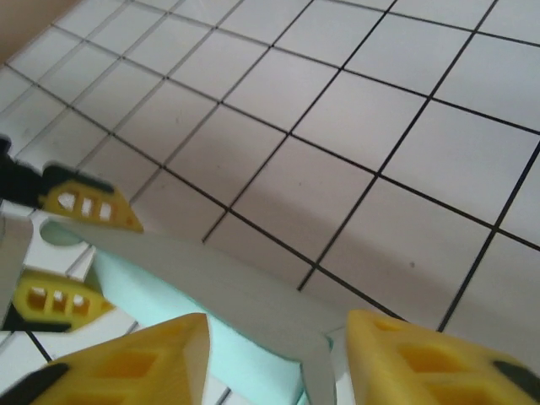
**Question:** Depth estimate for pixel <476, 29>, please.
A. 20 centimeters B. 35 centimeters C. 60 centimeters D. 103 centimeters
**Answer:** B

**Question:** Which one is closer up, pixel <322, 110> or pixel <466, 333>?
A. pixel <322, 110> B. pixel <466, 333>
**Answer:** B

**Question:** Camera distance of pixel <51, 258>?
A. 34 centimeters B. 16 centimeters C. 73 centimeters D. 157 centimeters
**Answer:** A

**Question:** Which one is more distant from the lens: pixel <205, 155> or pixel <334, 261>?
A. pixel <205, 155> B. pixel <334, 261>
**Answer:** A

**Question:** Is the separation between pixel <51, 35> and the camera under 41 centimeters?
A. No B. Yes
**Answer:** A

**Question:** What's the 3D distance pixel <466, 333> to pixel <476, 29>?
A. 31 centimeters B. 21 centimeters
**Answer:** A

